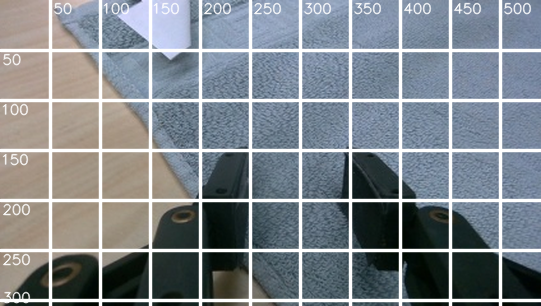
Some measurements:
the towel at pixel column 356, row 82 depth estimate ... 6.3 in.
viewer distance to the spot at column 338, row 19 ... 7.4 in.
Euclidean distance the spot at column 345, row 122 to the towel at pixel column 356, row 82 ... 1.5 in.
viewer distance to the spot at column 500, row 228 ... 4.3 in.
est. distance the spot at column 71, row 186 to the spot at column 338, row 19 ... 7.2 in.
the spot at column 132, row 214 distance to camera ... 4.2 in.
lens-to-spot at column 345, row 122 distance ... 5.4 in.
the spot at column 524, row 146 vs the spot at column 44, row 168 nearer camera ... The spot at column 44, row 168.
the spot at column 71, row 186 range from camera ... 4.3 in.
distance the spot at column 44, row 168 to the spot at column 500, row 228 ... 7.3 in.
